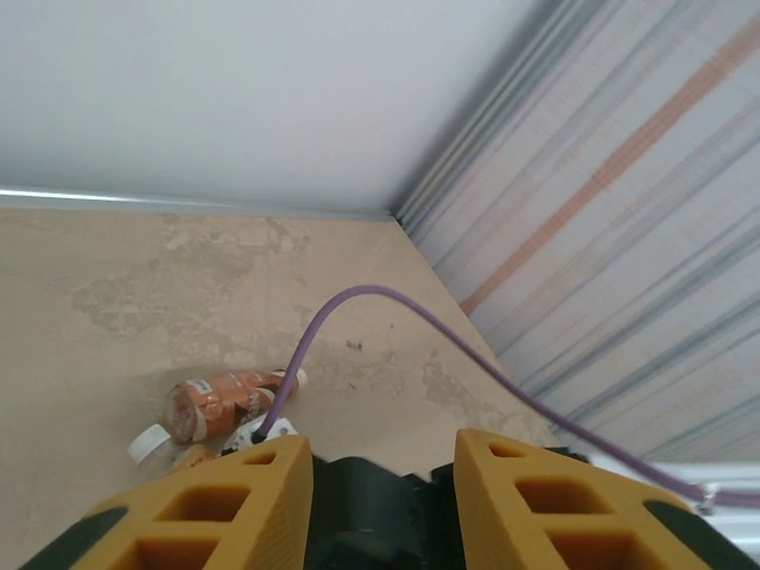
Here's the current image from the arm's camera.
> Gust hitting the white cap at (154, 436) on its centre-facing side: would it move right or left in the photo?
left
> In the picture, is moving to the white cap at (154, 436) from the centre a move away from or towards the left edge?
towards
